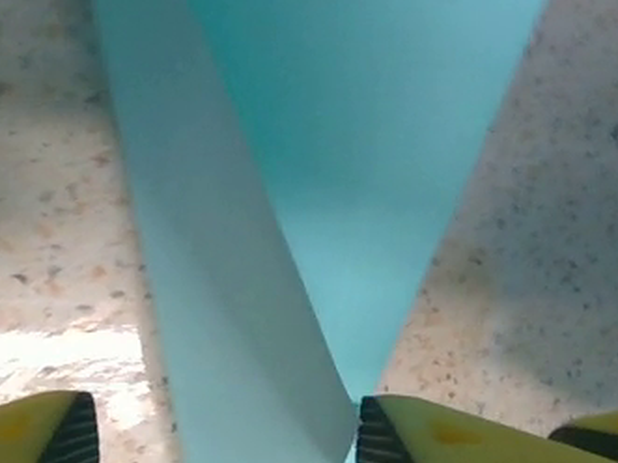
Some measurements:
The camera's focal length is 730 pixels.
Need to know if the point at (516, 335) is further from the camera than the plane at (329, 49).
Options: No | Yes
Yes

